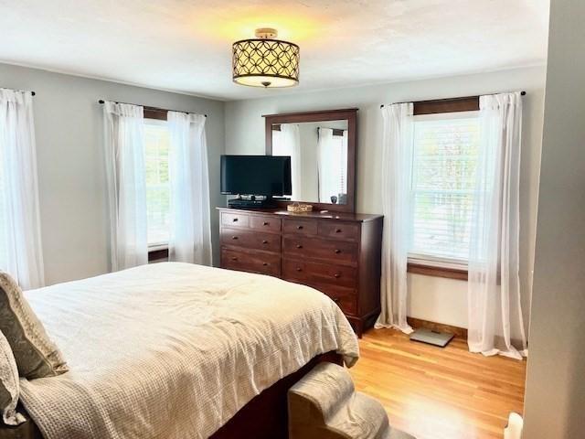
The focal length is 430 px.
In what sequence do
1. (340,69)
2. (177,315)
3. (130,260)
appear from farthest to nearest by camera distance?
(130,260)
(340,69)
(177,315)

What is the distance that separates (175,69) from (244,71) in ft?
4.75

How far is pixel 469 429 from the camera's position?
2527 mm

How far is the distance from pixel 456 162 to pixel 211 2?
256 centimetres

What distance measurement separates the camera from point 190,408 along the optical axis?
162cm

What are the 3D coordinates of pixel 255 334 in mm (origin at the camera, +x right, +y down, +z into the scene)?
(-172, 531, 1993)

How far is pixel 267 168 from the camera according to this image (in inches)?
184

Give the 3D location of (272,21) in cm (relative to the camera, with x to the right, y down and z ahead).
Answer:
(-11, -108, 236)

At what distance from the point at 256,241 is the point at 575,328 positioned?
10.2ft

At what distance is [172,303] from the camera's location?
2.24m

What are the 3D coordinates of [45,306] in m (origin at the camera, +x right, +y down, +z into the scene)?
(-1.23, 0.43, 2.14)

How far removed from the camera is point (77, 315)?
2.04 metres

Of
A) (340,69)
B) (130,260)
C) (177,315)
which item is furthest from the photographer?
(130,260)

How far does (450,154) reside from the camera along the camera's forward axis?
3.81 m

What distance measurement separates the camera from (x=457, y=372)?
10.6 ft

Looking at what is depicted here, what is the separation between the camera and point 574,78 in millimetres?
1630

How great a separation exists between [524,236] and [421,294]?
1.04m

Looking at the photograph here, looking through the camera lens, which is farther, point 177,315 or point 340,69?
point 340,69

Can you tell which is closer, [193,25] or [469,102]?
[193,25]

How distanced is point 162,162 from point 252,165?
96 centimetres

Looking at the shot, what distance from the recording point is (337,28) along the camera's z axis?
97.3 inches

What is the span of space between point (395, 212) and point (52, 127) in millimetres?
3106
